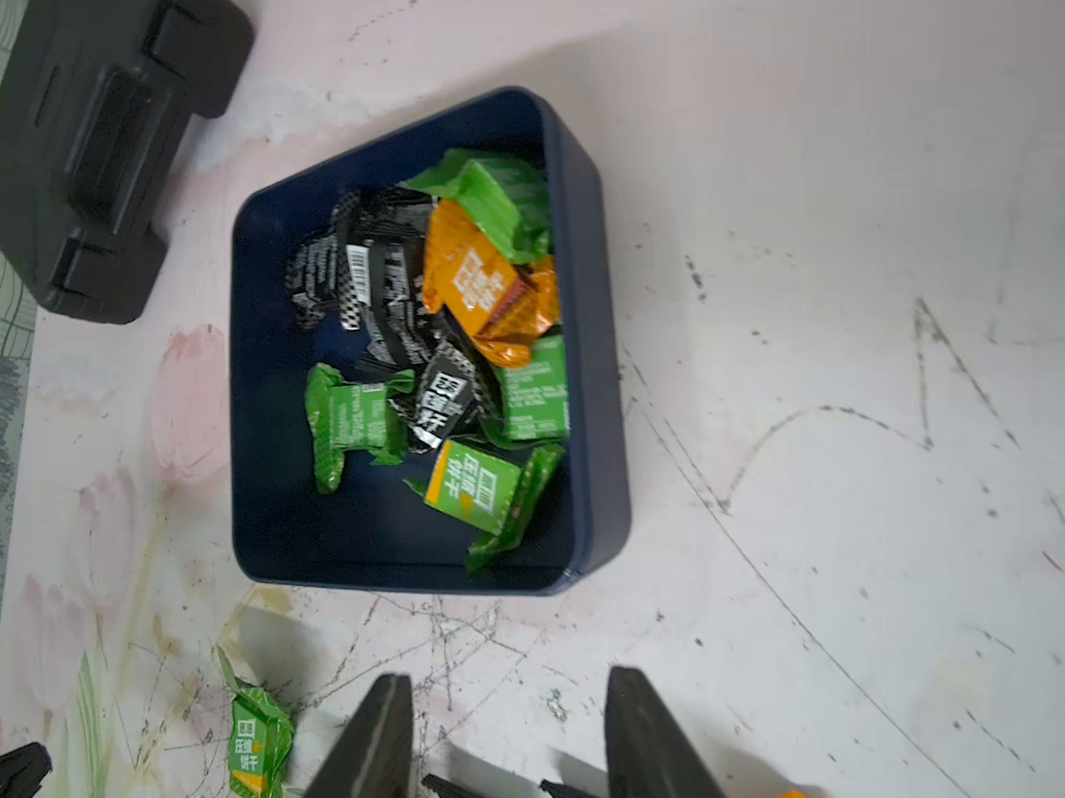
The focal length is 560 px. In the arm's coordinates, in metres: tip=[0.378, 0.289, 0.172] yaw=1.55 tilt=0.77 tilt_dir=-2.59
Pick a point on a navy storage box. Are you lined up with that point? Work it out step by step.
Navy storage box: pixel (368, 537)
Where the gripper would land if lowered straight down: (680, 573)
Gap right in the image ~ -0.164 m
Gap up in the image ~ 0.007 m
Image right, in the arm's axes = (cos(yaw), sin(yaw)) = (cos(1.55), sin(1.55)) = (0.021, 1.000)
Image up, in the arm's axes = (-sin(yaw), cos(yaw)) = (-1.000, 0.021)
Move = gap right * image right + gap up * image up = -0.164 * (0.021, 1.000) + 0.007 * (-1.000, 0.021) = (-0.010, -0.164) m
Target = tip + move = (0.378, 0.289) + (-0.010, -0.164) = (0.368, 0.125) m
Length of the move = sqrt((-0.010)**2 + (-0.164)**2) = 0.164 m
Lined up (within 0.02 m)? 0.164 >= 0.02, so no
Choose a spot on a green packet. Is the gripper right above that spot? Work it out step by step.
Green packet: pixel (495, 184)
Where the gripper would land if lowered straight down: (680, 573)
Gap right in the image ~ -0.053 m
Gap up in the image ~ 0.144 m
Image right, in the arm's axes = (cos(yaw), sin(yaw)) = (cos(1.55), sin(1.55)) = (0.021, 1.000)
Image up, in the arm's axes = (-sin(yaw), cos(yaw)) = (-1.000, 0.021)
Move = gap right * image right + gap up * image up = -0.053 * (0.021, 1.000) + 0.144 * (-1.000, 0.021) = (-0.145, -0.050) m
Target = tip + move = (0.378, 0.289) + (-0.145, -0.050) = (0.233, 0.239) m
Length of the move = sqrt((-0.145)**2 + (-0.050)**2) = 0.153 m
Lined up (within 0.02 m)? 0.153 >= 0.02, so no
